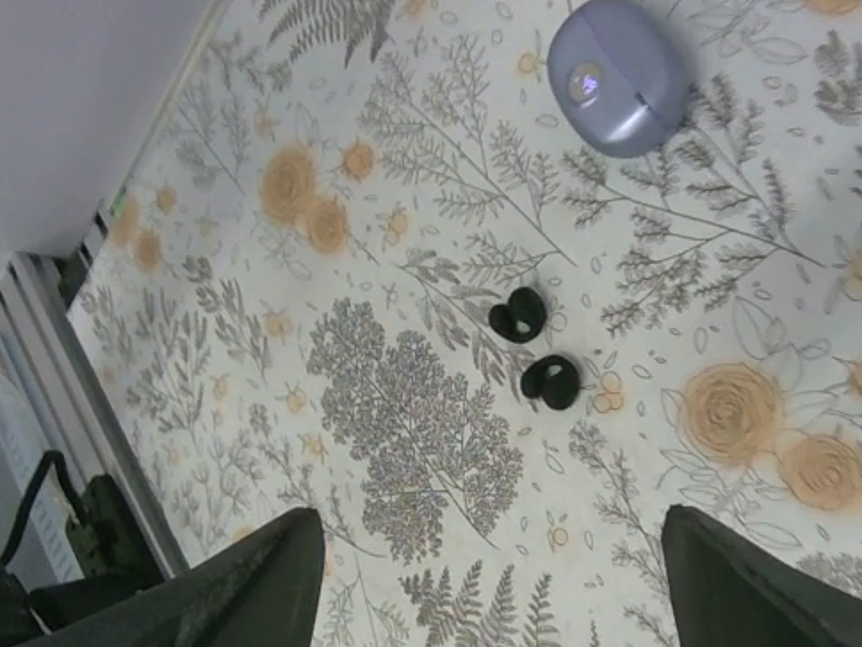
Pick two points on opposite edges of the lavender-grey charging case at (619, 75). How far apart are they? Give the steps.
Real span ≈ 4.7 cm
Opposite edges: (562, 111), (672, 43)
Span in the image = √((672 − 562)² + (111 − 43)²) = 129 px
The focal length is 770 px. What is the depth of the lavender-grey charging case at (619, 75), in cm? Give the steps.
Depth = focal length × real span ÷ span in the image = 770 × 4.7 ÷ 129 = 28.1 cm
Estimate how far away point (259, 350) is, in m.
0.45
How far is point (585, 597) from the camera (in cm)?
33.8
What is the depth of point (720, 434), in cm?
30.0
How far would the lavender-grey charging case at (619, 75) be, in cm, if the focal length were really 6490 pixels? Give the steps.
Depth = focal length × real span ÷ span in the image = 6490 × 4.7 ÷ 129 = 236.5 cm
